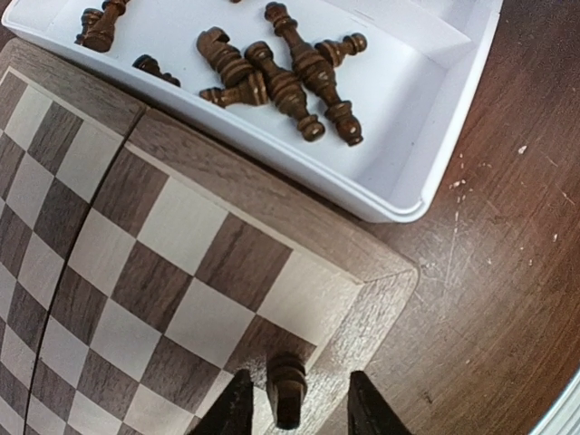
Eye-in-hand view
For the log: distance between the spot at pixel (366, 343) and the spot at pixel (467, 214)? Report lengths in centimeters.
approximately 9.1cm
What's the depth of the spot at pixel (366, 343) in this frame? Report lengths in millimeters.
approximately 124mm
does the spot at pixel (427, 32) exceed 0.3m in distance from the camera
no
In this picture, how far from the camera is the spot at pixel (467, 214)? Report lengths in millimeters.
approximately 152mm
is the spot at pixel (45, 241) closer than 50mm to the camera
no
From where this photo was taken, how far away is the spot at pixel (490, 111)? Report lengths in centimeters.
approximately 15.4cm
